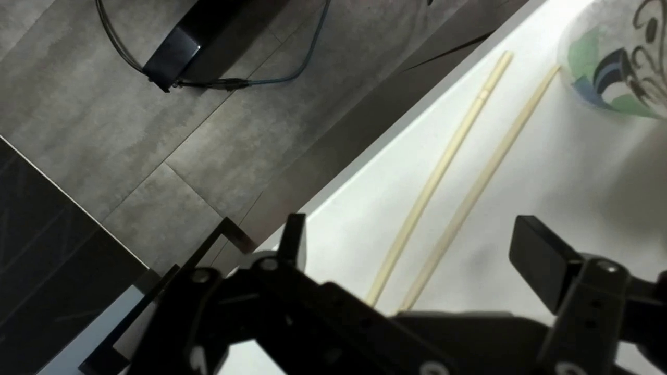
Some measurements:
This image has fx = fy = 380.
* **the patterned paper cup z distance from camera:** 16.1cm
